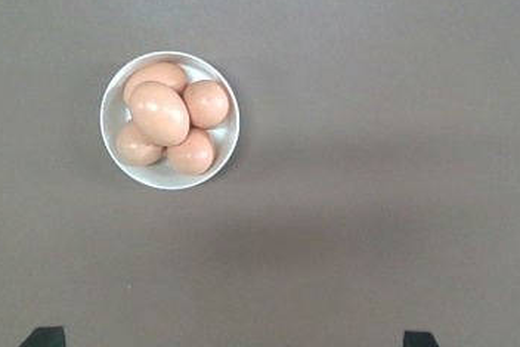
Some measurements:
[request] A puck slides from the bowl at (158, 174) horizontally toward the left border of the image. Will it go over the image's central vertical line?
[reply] no
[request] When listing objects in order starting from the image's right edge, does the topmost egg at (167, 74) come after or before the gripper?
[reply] after
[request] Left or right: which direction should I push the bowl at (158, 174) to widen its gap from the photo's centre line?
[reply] left
